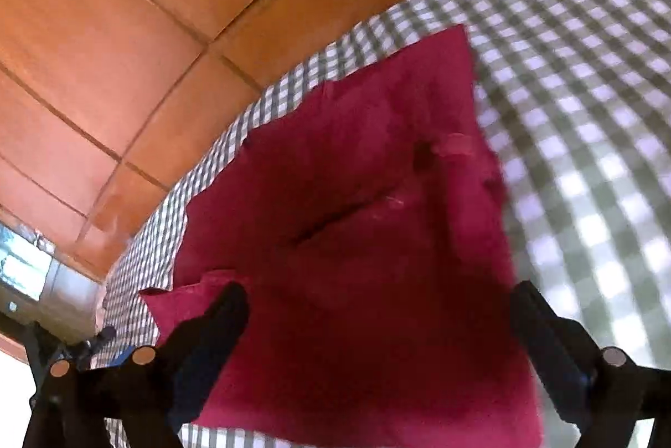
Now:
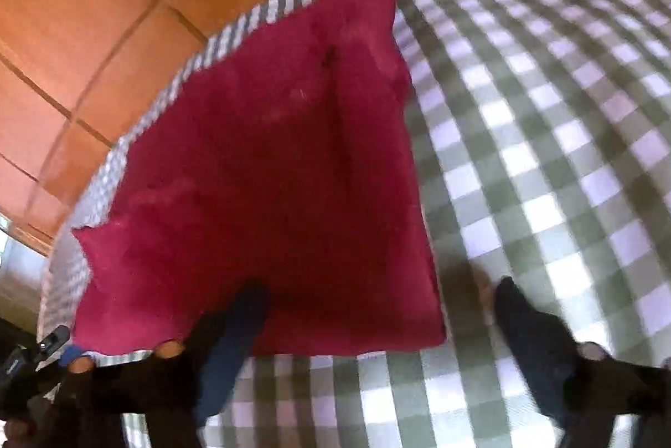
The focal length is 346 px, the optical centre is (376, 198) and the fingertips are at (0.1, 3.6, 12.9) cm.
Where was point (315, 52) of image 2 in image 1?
[396, 132]
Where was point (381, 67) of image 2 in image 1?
[476, 171]
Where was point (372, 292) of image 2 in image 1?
[476, 403]
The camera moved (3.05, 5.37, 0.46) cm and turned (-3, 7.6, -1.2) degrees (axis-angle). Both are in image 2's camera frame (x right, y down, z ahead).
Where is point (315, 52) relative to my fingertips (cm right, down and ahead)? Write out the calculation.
Match in image 1: (396, 132)
Lens distortion: too large to triangulate
Depth ≈ 25.6 cm
Right of the camera ≈ -4.9 cm
Down from the camera ≈ -11.6 cm
From the fingertips = (right, down, depth) - fingertips = (-4.9, -11.6, 25.6) - (0.1, 3.6, 12.9) = (-5.0, -15.2, 12.7) cm
If I closed now, would that point be between the fingertips? no
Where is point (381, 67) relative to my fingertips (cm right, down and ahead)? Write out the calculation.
Match in image 1: (476, 171)
Lens distortion: small
Corrected for the turn = (476, 171) rotated by (3, -7.6, 1.2) degrees = (429, 155)
Shift in y = 155 - 67 = 88 px
Pixels from centre = 155 - 198 = -43 px
Depth = (focal length * move down - pixels from centre * move ahead) / shift = (346 * 5.37 - (-43) * 0.46) / 88 = (1858.02 - (-19.78)) / 88 = 1877.8 / 88 = 21.3 cm
Right of the camera ≈ 0.3 cm
Down from the camera ≈ -8.5 cm
From the fingertips = (right, down, depth) - fingertips = (0.3, -8.5, 21.3) - (0.1, 3.6, 12.9) = (0.2, -12.1, 8.4) cm
If I closed now, would that point be between the fingertips? no
